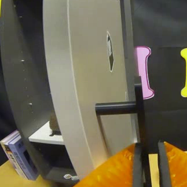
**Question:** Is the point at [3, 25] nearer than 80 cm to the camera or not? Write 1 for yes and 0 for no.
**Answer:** 1

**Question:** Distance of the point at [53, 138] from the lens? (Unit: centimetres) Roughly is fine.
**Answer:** ~59 cm

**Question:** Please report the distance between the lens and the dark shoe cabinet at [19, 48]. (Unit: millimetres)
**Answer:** ~566 mm

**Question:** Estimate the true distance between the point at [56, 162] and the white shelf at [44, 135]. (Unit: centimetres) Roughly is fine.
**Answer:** ~22 cm

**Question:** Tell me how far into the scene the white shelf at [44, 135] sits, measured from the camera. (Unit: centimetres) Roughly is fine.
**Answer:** ~61 cm

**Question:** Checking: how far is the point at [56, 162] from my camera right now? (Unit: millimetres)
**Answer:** ~742 mm

